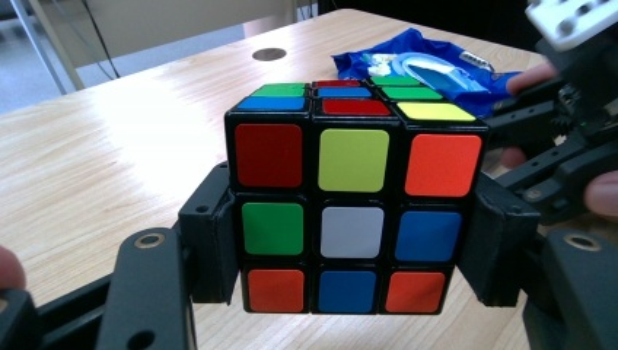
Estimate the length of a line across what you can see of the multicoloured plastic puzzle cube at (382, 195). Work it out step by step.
Actual span ≈ 5.7 cm
Edge pixels: (236, 195), (470, 195)
Span in the image = 470 - 236 = 234 px
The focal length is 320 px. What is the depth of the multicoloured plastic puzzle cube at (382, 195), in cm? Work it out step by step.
Distance from the camera = focal length · actual span / span in the image = 320 · 5.7 / 234 = 7.8 cm
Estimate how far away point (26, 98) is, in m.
1.759
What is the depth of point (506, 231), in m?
0.068
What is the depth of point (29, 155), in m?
0.294
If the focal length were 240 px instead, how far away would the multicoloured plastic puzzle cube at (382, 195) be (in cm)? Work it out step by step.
Distance from the camera = focal length · actual span / span in the image = 240 · 5.7 / 234 = 5.8 cm
